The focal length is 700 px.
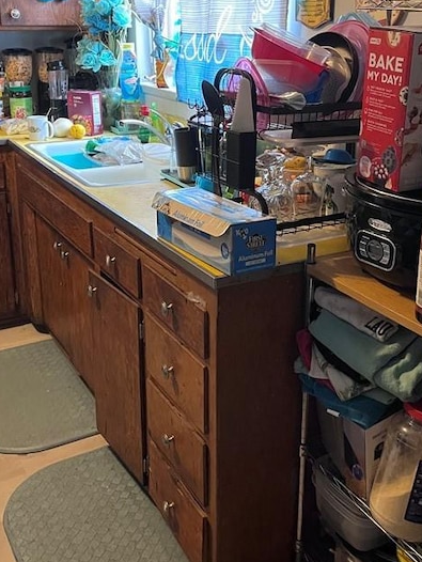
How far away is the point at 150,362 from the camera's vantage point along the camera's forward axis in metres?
1.87

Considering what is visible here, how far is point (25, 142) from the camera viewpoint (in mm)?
2900

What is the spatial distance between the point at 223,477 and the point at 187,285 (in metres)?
0.45

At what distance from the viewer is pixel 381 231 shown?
52.9 inches

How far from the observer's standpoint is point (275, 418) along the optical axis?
5.51 feet

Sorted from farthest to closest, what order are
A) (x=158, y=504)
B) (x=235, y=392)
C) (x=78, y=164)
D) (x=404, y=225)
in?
(x=78, y=164)
(x=158, y=504)
(x=235, y=392)
(x=404, y=225)

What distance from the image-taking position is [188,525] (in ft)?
5.95

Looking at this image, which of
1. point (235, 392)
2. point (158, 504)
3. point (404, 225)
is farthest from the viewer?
point (158, 504)

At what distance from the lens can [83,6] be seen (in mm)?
3034

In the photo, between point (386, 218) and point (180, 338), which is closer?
point (386, 218)

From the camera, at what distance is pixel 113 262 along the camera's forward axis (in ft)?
6.48

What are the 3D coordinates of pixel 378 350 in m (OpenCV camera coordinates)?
(0.33, 0.14, 1.39)

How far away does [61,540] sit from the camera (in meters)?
2.00

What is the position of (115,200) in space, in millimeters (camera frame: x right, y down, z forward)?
(-275, -235, 2022)

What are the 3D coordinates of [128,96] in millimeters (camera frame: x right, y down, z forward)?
(-374, -836, 3121)

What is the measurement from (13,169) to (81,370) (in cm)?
97

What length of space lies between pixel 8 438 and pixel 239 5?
1631 millimetres

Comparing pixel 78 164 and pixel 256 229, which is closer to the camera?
pixel 256 229

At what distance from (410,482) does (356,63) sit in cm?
93

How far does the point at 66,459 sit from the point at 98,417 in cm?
16

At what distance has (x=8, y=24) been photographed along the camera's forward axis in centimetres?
309

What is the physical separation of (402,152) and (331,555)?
1.07 meters

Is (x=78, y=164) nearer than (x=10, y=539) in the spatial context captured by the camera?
No
